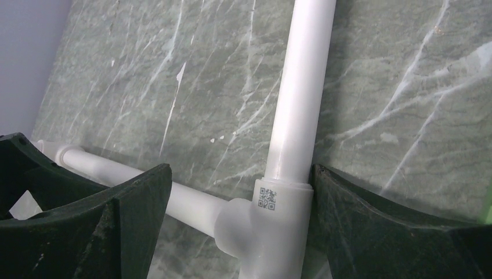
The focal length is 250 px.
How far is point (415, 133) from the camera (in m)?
0.127
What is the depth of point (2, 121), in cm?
54.1
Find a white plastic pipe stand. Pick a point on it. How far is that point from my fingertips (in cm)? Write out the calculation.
Where the fingertips would meet: pixel (240, 170), depth ≈ 14.9 cm
White plastic pipe stand: pixel (260, 232), depth ≈ 13.3 cm
Forward = object depth − fingertip depth = 13.3 − 14.9 = -1.6 cm
Right of the fingertips ≈ 1.1 cm
Down from the fingertips ≈ 3.1 cm
Distance = √(forward² + right² + down²) = √((-1.6)² + 1.1² + 3.1²) = 3.7 cm
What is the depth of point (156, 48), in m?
0.300
